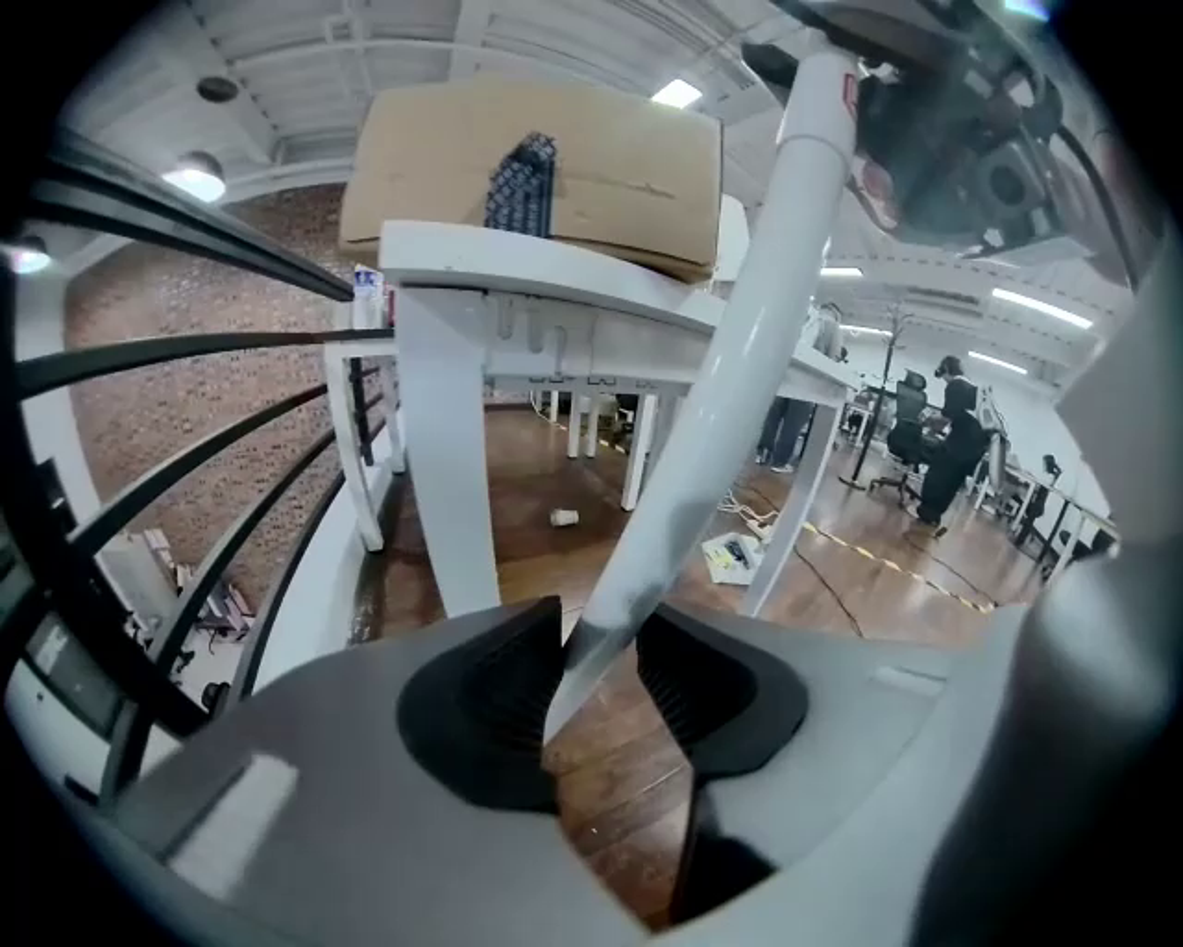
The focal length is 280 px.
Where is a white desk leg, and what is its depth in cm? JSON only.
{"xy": [440, 372], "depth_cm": 14.9}
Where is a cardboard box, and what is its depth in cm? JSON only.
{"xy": [642, 219], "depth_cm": 13.5}
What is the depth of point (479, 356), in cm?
15.7
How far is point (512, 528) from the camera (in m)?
1.118
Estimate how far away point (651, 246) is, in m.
0.141
